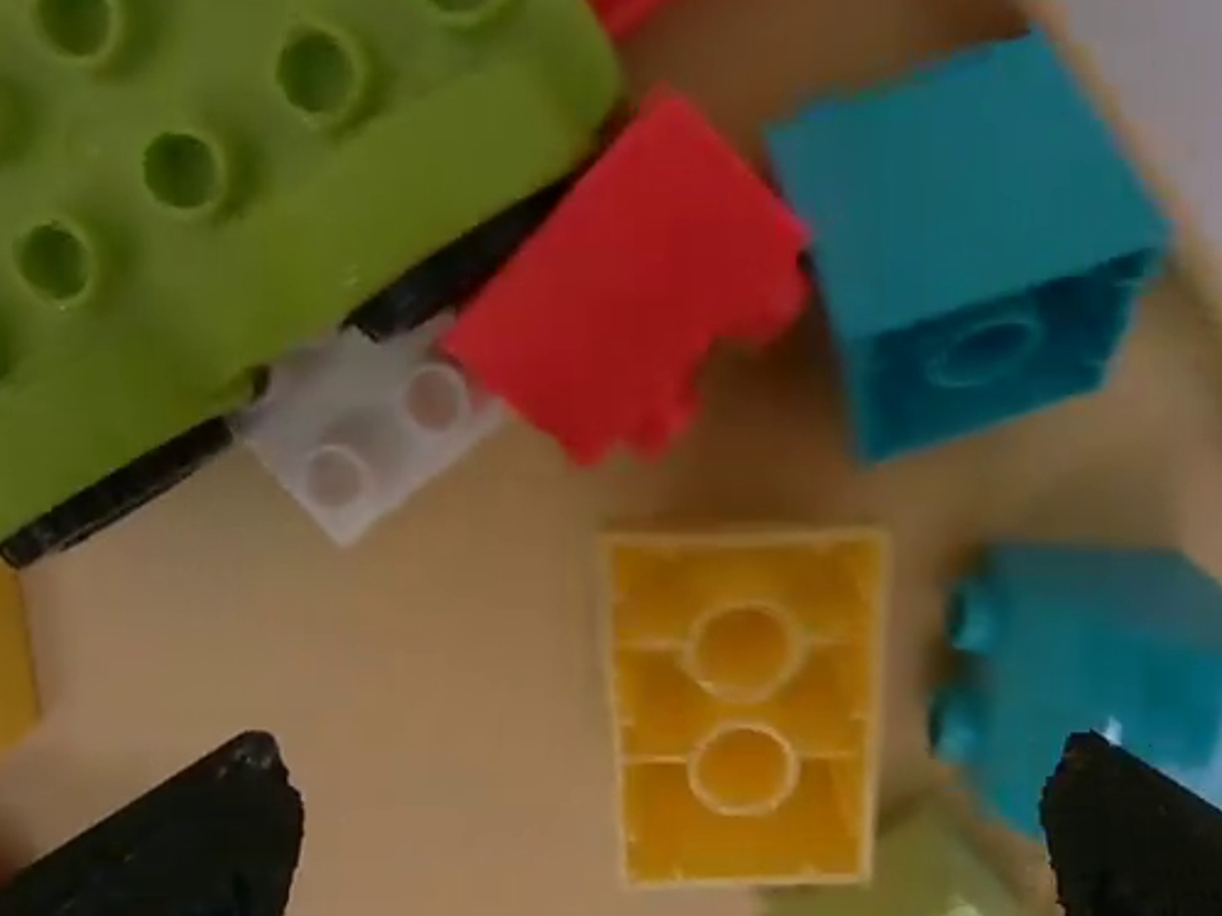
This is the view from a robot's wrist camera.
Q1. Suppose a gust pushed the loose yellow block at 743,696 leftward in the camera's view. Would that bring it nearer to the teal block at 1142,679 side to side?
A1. no

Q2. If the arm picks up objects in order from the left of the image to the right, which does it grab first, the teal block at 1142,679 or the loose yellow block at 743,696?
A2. the loose yellow block

